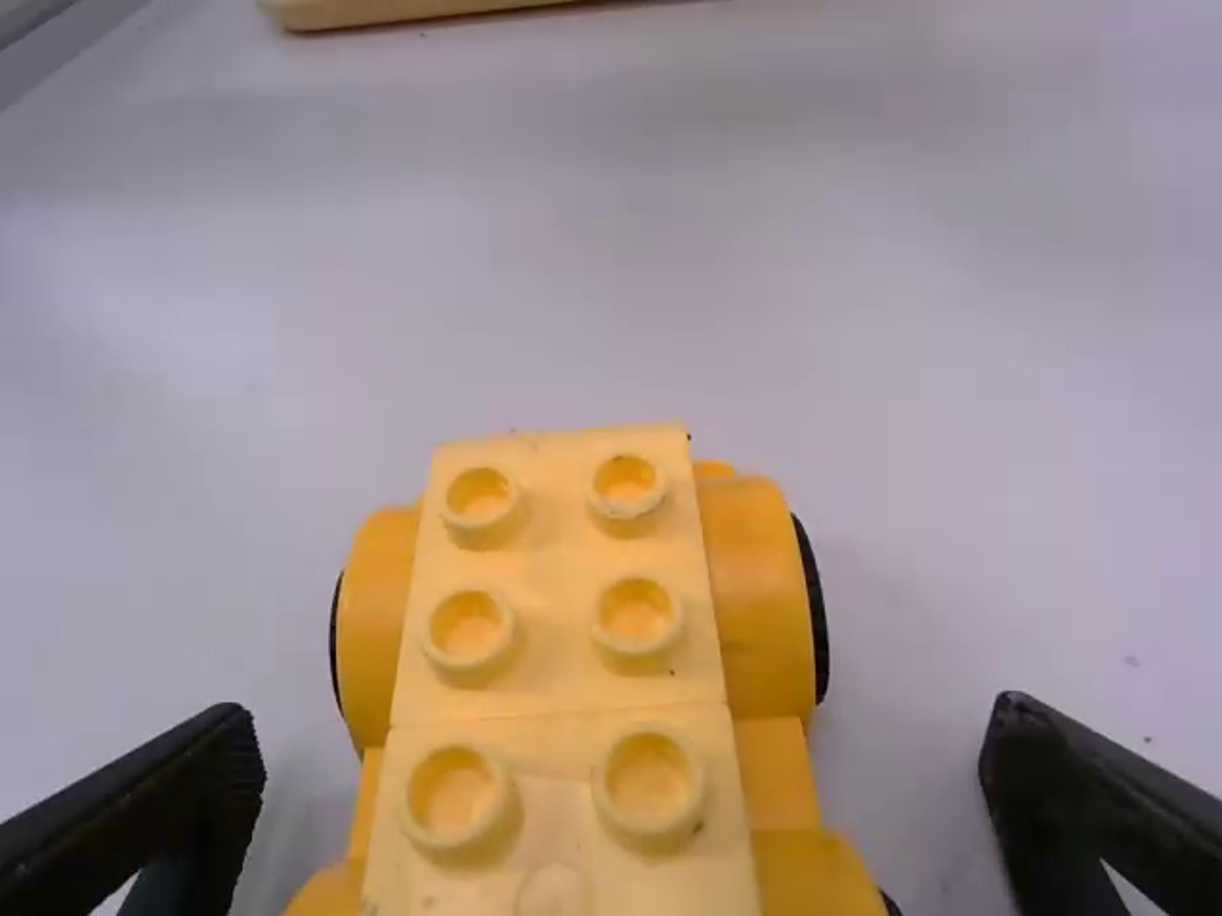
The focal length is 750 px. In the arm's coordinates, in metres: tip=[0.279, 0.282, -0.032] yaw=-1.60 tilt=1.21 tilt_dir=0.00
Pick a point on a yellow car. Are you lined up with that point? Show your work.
Yellow car: at (556, 659)
Spot straight below the gripper: (618, 741)
Gap right in the picture: about -0.003 m
Gap up in the picture: about -0.005 m (measured in the arm's xy plane; from this camera angle, the point appears above the landing spot)
Picture right, in the arm's axes = (cos(yaw), sin(yaw)) = (cos(-1.60), sin(-1.60)) = (-0.029, -1.000)
Picture up, in the arm's axes = (-sin(yaw), cos(yaw)) = (1.000, -0.029)
Move = gap right * picture right + gap up * picture up = -0.003 * (-0.029, -1.000) + (-0.005) * (1.000, -0.029) = (-0.005, 0.003) m
Target = tip + move = (0.279, 0.282) + (-0.005, 0.003) = (0.274, 0.285) m
Length of the move = sqrt((-0.005)^2 + 0.003^2) = 0.006 m
Lined up (within 0.02 m)? 0.006 < 0.02, so yes
